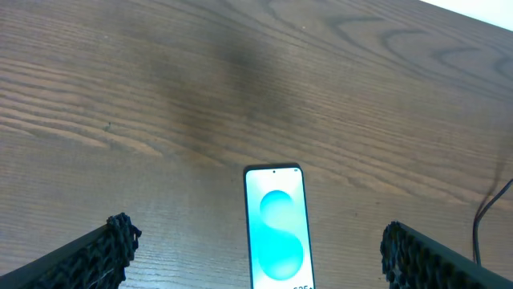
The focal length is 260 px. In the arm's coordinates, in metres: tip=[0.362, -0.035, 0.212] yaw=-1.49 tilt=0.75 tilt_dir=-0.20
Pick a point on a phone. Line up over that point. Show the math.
Phone: at (276, 216)
Spot straight below the gripper: (210, 219)
Offset right in the image ≈ 0.079 m
Offset up in the image ≈ 0.005 m
Image right, in the arm's axes = (cos(yaw), sin(yaw)) = (cos(-1.49), sin(-1.49)) = (0.081, -0.997)
Image up, in the arm's axes = (-sin(yaw), cos(yaw)) = (0.997, 0.081)
Move = offset right * image right + offset up * image up = 0.079 * (0.081, -0.997) + 0.005 * (0.997, 0.081) = (0.011, -0.078) m
New position = tip + move = (0.362, -0.035) + (0.011, -0.078) = (0.373, -0.113) m
Distance to move = sqrt(0.011^2 + (-0.078)^2) = 0.079 m
Lined up before moving (within 0.02 m)? 0.079 >= 0.02, so no
